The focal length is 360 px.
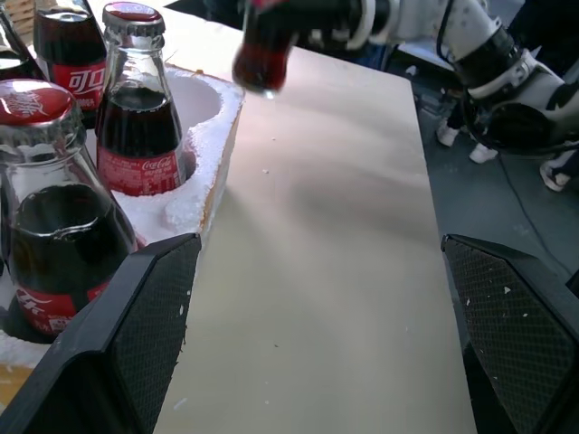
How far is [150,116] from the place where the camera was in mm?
193

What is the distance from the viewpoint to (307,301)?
285 millimetres

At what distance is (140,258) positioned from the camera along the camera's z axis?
0.08m

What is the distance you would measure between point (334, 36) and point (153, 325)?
294mm

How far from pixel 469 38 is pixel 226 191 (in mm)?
275

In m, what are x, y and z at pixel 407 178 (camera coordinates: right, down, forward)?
(0.146, -0.050, 0.440)

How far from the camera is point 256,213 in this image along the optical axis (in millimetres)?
339

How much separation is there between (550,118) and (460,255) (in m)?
0.34

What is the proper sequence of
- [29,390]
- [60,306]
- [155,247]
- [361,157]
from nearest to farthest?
[29,390], [155,247], [60,306], [361,157]

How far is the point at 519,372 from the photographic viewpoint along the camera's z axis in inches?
2.73

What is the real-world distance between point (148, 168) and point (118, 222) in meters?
0.07

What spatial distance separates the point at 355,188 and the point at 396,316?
0.516ft

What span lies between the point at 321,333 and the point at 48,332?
17.8 cm

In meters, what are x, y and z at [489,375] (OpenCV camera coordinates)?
(0.045, 0.035, 0.079)

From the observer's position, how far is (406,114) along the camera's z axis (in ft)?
1.88

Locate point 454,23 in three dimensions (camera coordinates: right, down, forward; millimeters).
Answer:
(156, -185, 333)

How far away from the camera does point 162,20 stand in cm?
17.4

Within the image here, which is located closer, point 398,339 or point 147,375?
point 147,375

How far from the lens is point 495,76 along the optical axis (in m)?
0.35

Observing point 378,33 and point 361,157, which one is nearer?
point 378,33

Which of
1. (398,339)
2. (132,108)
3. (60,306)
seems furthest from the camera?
(398,339)

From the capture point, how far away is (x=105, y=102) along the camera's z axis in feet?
0.62

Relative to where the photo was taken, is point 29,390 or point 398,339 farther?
point 398,339
